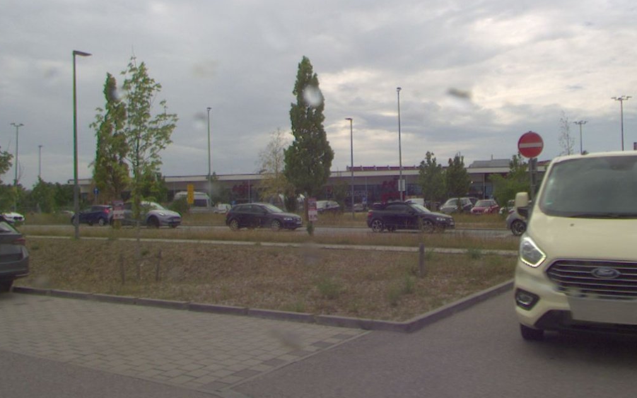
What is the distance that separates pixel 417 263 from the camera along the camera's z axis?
543 inches

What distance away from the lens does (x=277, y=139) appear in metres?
49.8

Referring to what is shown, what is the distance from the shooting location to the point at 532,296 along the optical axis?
5.85 metres

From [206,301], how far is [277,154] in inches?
1592

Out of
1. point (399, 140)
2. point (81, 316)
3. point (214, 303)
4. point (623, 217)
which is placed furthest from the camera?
point (399, 140)

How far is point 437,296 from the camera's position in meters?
9.18

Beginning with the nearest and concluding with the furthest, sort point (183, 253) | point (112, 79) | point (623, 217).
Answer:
point (623, 217)
point (183, 253)
point (112, 79)

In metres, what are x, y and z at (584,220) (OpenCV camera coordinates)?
(2.58, 0.20, 5.86)

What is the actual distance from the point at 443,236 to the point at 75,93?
15.2m

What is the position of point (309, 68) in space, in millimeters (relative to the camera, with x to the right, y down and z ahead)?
(-310, -4817, 23779)

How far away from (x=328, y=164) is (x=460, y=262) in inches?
417

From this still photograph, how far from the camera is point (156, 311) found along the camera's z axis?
8.80 m

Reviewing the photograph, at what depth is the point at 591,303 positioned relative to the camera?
5325 millimetres

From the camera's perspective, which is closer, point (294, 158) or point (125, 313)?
point (125, 313)

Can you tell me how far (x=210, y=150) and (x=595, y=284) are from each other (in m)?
57.4

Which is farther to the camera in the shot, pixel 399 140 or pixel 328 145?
pixel 399 140

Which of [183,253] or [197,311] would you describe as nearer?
[197,311]

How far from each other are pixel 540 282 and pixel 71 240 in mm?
21854

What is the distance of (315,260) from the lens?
1618cm

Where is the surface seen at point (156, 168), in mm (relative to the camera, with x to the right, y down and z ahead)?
(-4096, -749, 16056)

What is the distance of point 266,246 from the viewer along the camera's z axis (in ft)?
62.5

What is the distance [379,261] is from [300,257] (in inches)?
120

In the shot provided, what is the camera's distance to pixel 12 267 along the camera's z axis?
10563 mm
